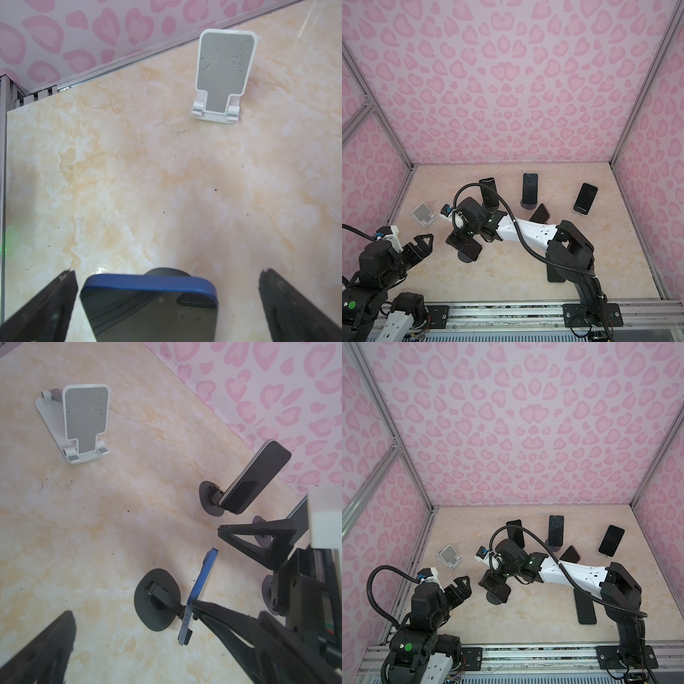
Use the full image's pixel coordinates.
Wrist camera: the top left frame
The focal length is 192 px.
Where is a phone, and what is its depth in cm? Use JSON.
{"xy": [148, 307], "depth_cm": 9.7}
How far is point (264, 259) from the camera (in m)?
0.21
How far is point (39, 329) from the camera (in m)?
0.07
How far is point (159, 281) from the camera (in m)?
0.09
